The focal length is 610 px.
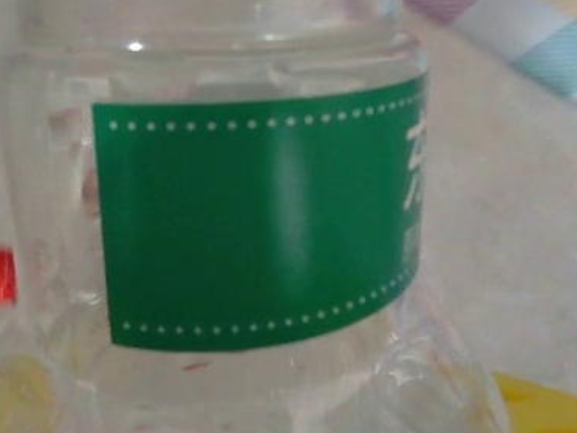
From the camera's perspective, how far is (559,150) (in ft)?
2.147

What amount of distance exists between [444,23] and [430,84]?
0.294 feet

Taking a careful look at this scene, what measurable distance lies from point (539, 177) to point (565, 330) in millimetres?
151

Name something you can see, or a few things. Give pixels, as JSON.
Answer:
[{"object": "green label", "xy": [254, 201]}]

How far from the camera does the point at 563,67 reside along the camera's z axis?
0.663 m

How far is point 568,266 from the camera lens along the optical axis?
602 mm

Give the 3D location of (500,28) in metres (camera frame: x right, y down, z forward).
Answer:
(0.219, -0.195, 0.629)

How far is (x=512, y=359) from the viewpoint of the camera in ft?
1.729

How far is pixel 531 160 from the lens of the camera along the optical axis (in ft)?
2.056

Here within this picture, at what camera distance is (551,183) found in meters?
0.630

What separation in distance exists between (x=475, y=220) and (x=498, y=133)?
111mm

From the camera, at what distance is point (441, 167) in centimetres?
55.7

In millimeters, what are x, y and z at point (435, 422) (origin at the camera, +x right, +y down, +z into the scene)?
(17, 24, 73)

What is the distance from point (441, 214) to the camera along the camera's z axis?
53.9cm
